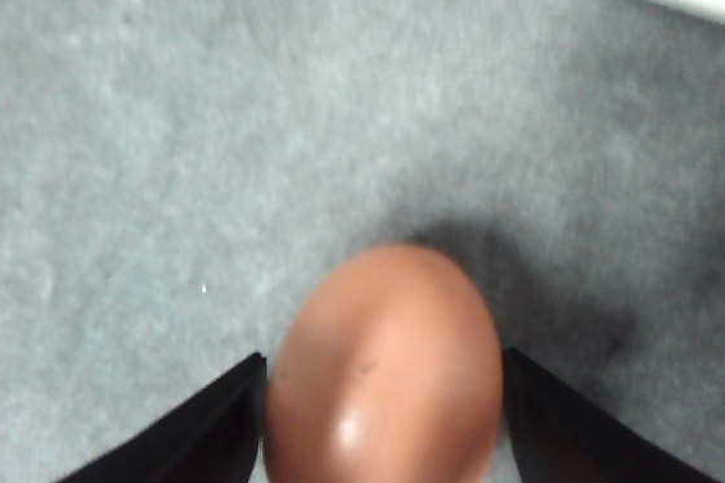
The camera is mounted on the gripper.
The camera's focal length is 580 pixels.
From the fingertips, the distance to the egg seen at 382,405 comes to 32 mm.
